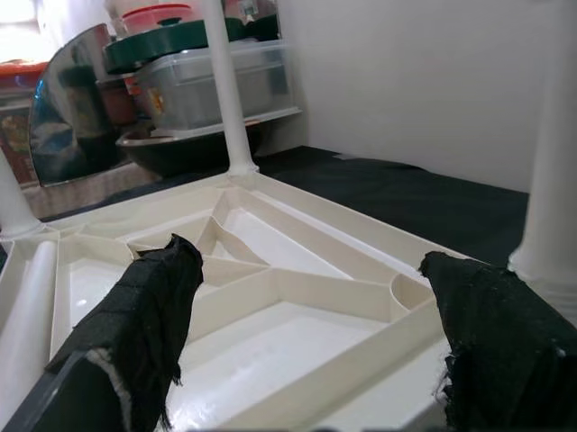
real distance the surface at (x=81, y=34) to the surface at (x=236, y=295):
0.968m
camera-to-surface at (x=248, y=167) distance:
0.602m
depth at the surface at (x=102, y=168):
0.997m
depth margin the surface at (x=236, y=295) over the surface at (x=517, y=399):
0.231m
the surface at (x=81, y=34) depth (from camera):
0.937m
